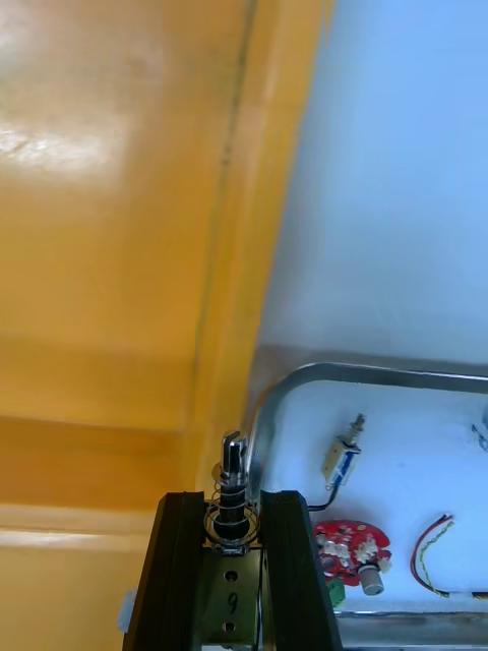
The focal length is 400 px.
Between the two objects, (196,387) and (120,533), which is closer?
(120,533)

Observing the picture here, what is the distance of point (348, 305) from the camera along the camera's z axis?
251mm

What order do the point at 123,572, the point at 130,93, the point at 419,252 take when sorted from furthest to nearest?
the point at 123,572 > the point at 419,252 > the point at 130,93

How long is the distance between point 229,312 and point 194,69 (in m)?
0.13

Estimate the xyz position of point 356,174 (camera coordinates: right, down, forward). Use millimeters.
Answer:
(69, -80, 225)

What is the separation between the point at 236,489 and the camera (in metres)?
0.09

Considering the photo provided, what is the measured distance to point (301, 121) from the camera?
6.02 inches

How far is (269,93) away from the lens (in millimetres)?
149

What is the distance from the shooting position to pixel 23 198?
0.21 m

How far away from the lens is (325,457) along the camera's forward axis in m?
0.28

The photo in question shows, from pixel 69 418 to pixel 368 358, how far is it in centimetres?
19.9

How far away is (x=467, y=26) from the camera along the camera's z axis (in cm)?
20.6

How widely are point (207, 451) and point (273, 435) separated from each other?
0.251 feet

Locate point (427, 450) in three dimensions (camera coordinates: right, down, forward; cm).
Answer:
(14.2, 9.9, 29.1)

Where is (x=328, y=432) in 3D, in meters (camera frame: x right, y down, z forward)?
(0.066, 0.081, 0.277)

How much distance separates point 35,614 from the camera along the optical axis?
0.31 meters

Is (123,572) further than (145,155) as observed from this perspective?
Yes

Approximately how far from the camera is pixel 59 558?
294 mm

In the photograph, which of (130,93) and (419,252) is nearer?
(130,93)

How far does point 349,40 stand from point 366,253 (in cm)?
11.3

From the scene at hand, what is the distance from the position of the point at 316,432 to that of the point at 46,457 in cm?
17.2

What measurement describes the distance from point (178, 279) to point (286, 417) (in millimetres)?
118

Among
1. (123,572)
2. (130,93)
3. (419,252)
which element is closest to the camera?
(130,93)
